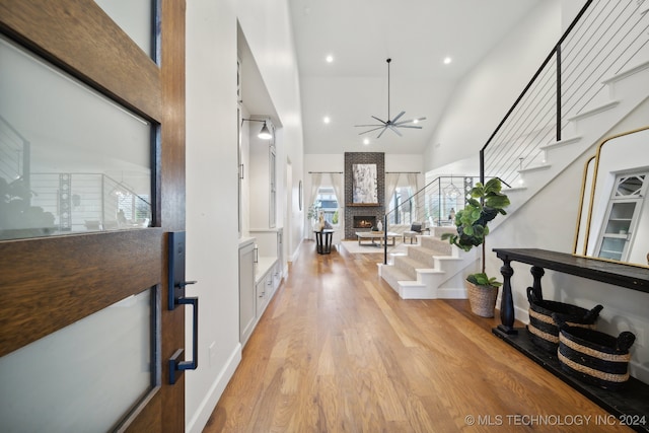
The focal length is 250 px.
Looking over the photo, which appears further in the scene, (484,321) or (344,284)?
(344,284)

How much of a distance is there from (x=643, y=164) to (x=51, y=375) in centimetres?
281

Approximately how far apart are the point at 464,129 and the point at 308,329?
7.50 meters

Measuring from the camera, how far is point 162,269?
64 cm

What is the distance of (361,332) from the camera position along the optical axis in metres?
2.26

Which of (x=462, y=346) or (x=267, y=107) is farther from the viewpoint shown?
(x=267, y=107)

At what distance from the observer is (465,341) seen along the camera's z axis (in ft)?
6.84

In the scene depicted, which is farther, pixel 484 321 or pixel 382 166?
pixel 382 166

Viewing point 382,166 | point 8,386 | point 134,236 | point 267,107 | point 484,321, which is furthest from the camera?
point 382,166

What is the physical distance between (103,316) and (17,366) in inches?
6.4

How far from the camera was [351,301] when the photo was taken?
3.02m

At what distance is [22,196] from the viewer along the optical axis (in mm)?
379

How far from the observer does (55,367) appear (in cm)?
43

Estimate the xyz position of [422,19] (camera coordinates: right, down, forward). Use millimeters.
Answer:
(2200, -4423, 5527)

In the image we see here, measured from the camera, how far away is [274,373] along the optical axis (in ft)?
5.49

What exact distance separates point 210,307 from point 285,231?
3.55 metres

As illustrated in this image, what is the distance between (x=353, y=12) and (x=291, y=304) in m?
6.12

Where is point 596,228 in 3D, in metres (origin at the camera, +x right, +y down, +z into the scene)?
(1.95, 0.09, 1.76)

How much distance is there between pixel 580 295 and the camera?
6.30 ft

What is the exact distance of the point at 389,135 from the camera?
905 centimetres

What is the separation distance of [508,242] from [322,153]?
7901mm

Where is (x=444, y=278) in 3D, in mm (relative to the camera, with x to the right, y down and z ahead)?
(1529, 787, 3129)

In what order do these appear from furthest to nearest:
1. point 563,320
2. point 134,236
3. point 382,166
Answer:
1. point 382,166
2. point 563,320
3. point 134,236
